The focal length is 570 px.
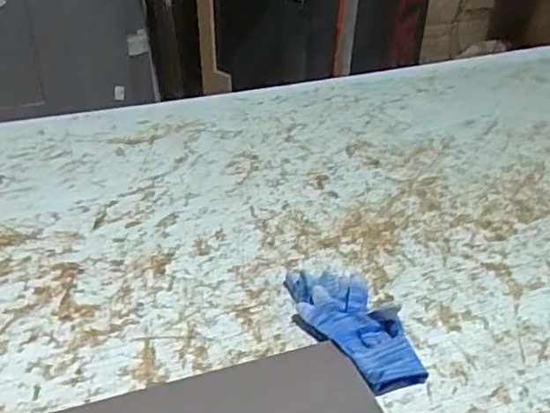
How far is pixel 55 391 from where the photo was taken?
59.6cm

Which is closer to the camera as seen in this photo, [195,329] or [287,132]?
[195,329]

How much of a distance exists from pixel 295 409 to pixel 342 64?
2.432m

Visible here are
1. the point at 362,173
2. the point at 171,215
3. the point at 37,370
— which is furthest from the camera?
the point at 362,173

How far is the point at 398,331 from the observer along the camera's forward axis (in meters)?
0.665

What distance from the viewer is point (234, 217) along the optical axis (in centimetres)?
92.2

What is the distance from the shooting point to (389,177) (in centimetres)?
108.8

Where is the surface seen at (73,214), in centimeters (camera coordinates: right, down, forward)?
(-31.9, 1.2, 90.9)

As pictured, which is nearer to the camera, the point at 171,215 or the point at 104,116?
the point at 171,215

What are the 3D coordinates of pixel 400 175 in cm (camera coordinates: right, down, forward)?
(24.1, -6.0, 109.9)

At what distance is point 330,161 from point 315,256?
34.6 centimetres

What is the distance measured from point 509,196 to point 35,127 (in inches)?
39.10

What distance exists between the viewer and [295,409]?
0.566 m

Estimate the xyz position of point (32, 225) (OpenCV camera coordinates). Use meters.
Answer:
(-0.372, 0.029, 0.879)

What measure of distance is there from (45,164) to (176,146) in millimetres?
255

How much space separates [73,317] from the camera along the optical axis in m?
0.692

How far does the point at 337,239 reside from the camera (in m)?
0.877

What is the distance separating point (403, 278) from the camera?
79.6 centimetres

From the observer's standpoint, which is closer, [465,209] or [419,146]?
[465,209]

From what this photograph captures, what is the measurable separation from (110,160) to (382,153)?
55.1cm

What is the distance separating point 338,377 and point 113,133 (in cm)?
80.4

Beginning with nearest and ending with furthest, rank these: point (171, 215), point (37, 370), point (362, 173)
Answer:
point (37, 370)
point (171, 215)
point (362, 173)

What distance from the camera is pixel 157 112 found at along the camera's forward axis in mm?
1346
